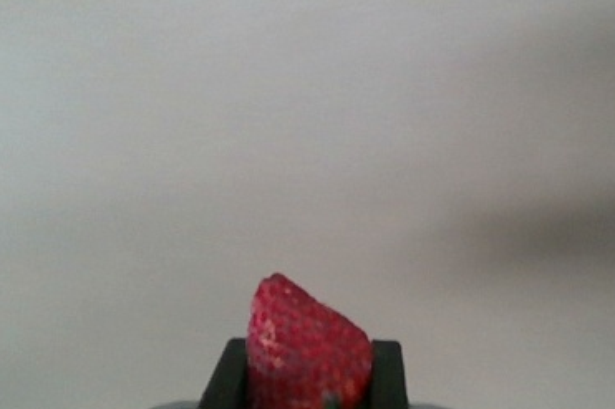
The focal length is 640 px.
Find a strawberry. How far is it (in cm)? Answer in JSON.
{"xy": [309, 353], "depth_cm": 13.5}
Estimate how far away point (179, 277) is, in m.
0.305
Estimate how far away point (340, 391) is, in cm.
13.2
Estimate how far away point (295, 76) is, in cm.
26.2
